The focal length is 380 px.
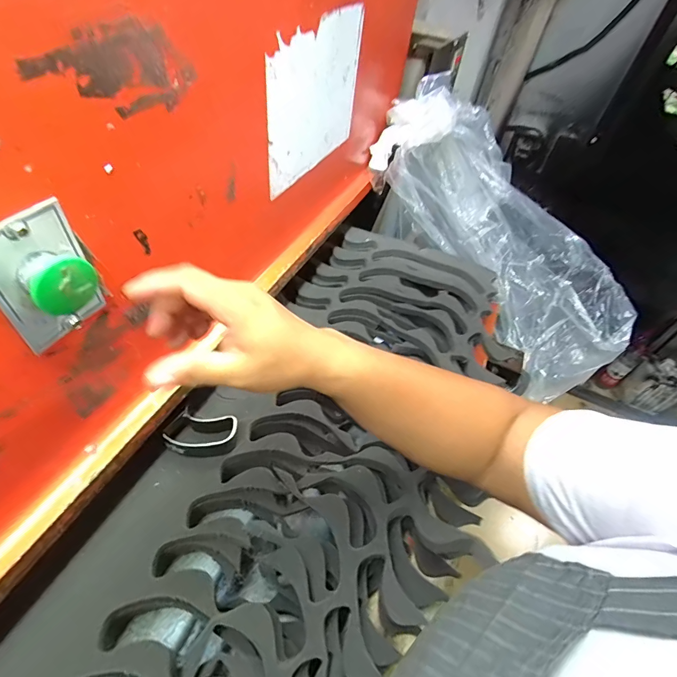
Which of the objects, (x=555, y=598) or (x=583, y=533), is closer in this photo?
(x=555, y=598)

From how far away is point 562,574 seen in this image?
0.23 m

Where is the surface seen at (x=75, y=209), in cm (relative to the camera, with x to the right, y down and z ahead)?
(-17.2, -8.5, 25.2)

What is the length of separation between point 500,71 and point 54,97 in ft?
5.21

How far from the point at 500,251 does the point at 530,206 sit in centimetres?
10.6

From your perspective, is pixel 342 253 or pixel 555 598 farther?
pixel 342 253

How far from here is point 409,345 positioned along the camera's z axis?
2.027ft

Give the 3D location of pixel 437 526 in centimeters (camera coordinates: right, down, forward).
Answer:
(10.0, 18.9, 38.5)

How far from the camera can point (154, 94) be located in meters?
0.27

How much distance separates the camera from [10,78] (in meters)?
0.19

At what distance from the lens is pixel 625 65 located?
3.158 ft

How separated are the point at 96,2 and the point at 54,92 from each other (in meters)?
0.06

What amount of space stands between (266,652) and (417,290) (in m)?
0.54

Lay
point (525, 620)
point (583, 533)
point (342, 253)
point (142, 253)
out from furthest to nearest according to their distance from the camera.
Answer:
point (342, 253) → point (142, 253) → point (583, 533) → point (525, 620)

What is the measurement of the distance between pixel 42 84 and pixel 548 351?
2.924 feet

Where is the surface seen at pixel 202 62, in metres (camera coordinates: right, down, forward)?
(-0.106, -0.215, 0.299)

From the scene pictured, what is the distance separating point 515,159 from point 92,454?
182.6 cm

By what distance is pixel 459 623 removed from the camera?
25.2 centimetres

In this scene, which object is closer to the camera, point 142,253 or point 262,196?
point 142,253

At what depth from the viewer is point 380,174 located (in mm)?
749

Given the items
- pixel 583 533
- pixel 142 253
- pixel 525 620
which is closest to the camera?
pixel 525 620

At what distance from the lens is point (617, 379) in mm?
1924

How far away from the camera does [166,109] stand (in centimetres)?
28.5
